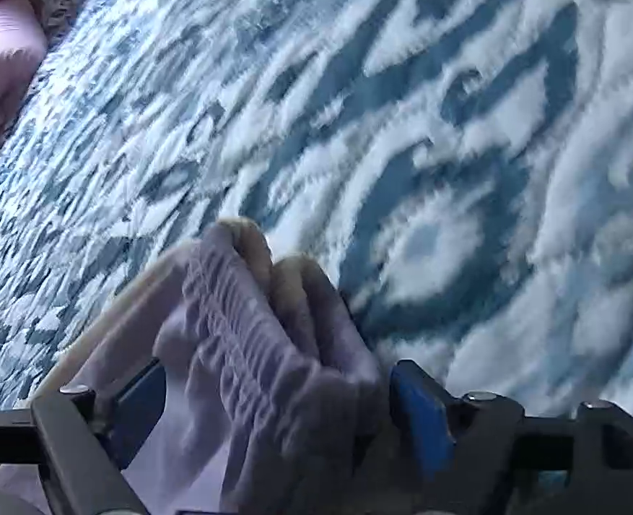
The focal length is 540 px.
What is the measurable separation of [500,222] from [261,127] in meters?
0.17

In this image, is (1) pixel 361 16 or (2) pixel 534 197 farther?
(1) pixel 361 16

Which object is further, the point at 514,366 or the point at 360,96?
the point at 360,96

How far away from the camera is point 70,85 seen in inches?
30.89

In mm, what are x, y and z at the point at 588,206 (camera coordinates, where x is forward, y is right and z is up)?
(145, 81, 15)

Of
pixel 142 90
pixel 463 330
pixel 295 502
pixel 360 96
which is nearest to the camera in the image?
pixel 295 502

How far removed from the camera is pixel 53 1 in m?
1.47

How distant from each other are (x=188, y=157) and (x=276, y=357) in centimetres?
24.1

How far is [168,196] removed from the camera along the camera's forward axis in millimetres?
334

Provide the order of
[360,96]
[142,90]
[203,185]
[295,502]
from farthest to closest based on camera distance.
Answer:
[142,90] > [203,185] > [360,96] > [295,502]

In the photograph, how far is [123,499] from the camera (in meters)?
0.06

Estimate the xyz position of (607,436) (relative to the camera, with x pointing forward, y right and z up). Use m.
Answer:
(0.077, 0.049, -0.030)

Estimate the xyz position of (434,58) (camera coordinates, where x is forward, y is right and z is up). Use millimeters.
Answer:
(217, 52, 85)

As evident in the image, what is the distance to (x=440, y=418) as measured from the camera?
0.09 m

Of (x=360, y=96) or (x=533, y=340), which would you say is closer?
(x=533, y=340)

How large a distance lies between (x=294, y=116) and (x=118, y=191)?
19.2cm

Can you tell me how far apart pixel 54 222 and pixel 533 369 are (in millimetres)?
471

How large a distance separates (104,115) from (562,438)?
1.772ft

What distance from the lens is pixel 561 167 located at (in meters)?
0.16

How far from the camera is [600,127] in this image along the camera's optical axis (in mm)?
151

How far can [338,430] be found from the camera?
12.5 centimetres

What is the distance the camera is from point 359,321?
187 millimetres

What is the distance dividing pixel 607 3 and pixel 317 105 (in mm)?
150
